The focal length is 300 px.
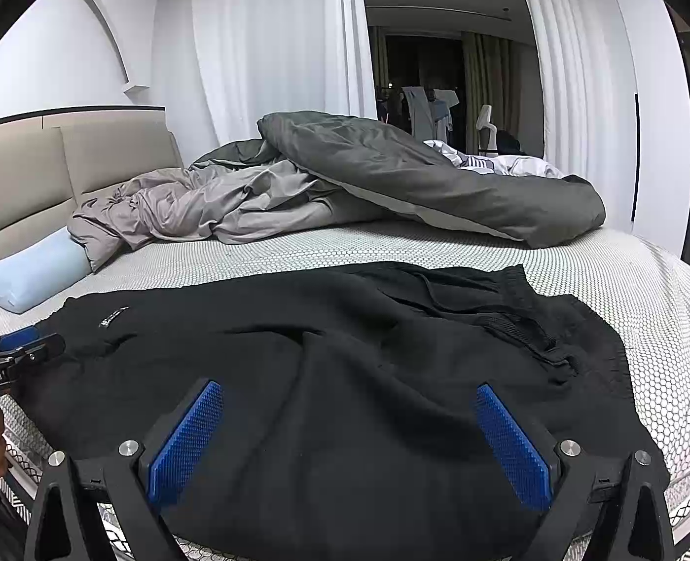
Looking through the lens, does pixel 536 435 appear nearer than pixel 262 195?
Yes

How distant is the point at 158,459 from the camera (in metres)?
0.060

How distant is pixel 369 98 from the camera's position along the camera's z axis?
1.794 m

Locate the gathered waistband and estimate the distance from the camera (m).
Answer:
(518, 304), 0.315 m

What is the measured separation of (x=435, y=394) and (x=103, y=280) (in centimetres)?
84.8

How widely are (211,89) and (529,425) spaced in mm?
2379

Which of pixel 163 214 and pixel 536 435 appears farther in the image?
pixel 163 214

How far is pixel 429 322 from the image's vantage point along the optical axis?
25.8 cm

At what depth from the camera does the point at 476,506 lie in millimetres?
115

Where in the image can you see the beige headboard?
(39, 181)

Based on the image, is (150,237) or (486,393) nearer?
(486,393)

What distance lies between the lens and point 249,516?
4.88 inches

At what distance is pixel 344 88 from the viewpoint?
5.744ft

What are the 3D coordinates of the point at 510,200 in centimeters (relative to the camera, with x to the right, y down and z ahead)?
(35.6, -17.6, 56.9)

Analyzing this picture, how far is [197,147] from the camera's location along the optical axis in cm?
191.4

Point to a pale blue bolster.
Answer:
(34,275)

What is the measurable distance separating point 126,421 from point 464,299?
39.1 cm

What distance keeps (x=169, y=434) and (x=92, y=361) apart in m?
0.326

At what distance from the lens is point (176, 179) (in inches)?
39.59

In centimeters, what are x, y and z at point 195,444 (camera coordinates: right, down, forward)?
(-5.0, 5.4, 8.1)
